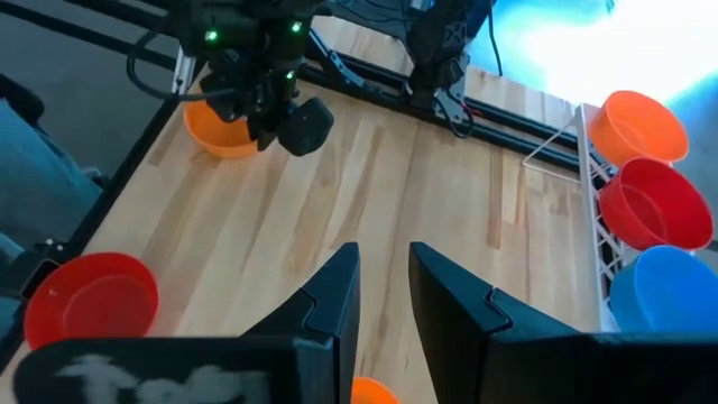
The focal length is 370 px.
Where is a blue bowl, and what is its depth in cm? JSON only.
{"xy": [664, 287], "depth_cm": 40.1}
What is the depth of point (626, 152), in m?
0.451
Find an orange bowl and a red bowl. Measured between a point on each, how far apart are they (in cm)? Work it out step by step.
Orange bowl: at (220, 136), depth ≈ 54.4 cm
Red bowl: at (93, 302), depth ≈ 41.1 cm
Offset in the image plane ≈ 23.2 cm
Depth offset = 54.4 − 41.1 = 13.3 cm
Distance = √(offset in the image plane² + depth offset²) = √(23.2² + 13.3²) = 26.7 cm
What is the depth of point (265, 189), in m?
0.526
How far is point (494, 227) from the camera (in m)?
0.582
